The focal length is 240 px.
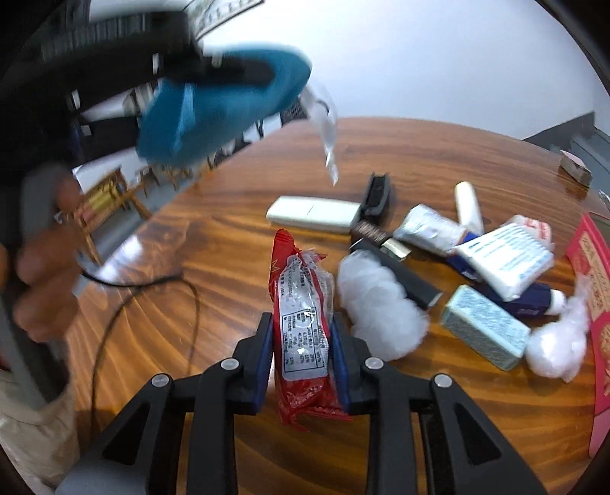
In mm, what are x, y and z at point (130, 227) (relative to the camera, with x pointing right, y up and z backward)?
(-1981, 387, -2195)

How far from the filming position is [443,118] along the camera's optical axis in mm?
1232

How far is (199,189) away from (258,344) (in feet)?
1.419

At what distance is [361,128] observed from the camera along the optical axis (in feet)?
1.673

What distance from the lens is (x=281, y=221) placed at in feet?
0.826

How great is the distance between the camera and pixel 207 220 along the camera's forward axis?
0.317m

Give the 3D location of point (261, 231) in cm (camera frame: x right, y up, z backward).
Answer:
(-4.4, 3.3, -26.2)

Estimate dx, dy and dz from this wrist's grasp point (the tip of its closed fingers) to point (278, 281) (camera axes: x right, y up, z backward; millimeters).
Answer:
(-13, 24, 0)

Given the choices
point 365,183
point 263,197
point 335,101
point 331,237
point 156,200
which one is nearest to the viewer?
point 331,237

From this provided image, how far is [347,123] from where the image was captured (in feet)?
1.870

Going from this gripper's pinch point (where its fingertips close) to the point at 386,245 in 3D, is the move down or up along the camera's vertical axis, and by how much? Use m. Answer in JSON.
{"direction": "up", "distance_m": 0.049}

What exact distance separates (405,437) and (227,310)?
6.74 inches

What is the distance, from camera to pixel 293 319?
111 mm

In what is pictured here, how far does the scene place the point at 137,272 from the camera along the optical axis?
26.9 cm

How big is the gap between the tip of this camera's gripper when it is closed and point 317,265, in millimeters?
34

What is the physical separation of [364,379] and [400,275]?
0.100 meters

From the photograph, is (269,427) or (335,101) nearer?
(269,427)

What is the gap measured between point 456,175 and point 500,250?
0.222m

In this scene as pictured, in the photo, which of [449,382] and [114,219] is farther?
[114,219]

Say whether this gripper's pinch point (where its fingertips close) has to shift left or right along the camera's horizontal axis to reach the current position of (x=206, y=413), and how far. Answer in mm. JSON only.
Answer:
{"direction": "left", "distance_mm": 28}

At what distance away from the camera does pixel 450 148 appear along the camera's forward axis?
34.7 cm

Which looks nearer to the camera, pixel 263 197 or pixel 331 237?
pixel 331 237

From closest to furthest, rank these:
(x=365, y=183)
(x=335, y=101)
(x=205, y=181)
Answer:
1. (x=365, y=183)
2. (x=205, y=181)
3. (x=335, y=101)

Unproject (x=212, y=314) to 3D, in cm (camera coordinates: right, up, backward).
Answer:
(-7.6, -4.7, -19.0)

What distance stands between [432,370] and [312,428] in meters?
0.080

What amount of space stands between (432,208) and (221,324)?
24.4cm

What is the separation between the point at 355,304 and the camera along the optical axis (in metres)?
0.133
